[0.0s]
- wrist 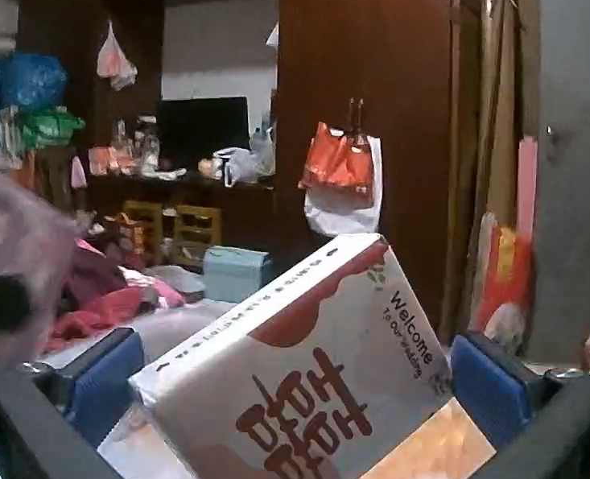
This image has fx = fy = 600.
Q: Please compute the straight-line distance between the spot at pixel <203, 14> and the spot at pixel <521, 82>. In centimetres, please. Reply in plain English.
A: They're about 182 centimeters apart.
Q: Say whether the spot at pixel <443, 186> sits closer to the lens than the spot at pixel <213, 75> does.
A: Yes.
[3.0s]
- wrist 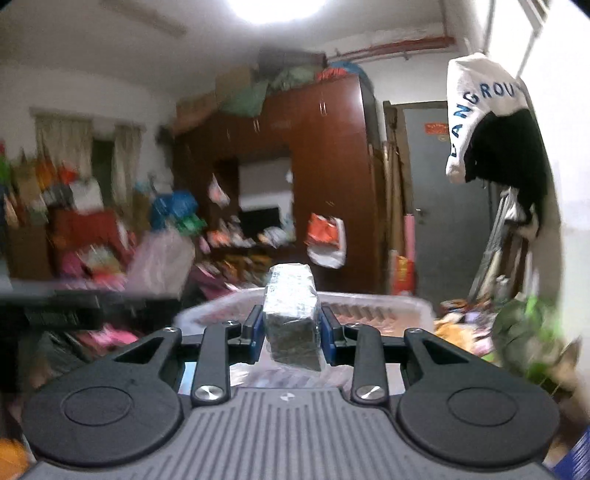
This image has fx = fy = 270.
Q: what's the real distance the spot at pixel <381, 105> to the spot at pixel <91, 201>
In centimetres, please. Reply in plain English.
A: roughly 340 centimeters
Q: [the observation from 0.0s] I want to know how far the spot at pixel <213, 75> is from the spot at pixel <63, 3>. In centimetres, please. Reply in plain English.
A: It's about 100 centimeters.
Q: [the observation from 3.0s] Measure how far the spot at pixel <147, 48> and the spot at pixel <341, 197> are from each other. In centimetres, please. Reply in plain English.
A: Just about 297 centimeters.
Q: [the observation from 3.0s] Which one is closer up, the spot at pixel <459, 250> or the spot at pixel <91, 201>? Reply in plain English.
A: Pretty sure it's the spot at pixel <459, 250>.
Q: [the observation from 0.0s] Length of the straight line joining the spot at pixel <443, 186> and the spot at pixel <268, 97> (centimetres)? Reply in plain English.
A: approx 124 centimeters
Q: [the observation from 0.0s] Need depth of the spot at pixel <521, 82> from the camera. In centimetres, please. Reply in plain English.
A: It's 246 centimeters away.
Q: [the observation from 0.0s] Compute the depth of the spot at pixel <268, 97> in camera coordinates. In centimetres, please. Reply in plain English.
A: 314 centimeters.
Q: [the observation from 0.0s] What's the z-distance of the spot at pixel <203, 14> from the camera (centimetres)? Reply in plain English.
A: Close to 325 centimeters.
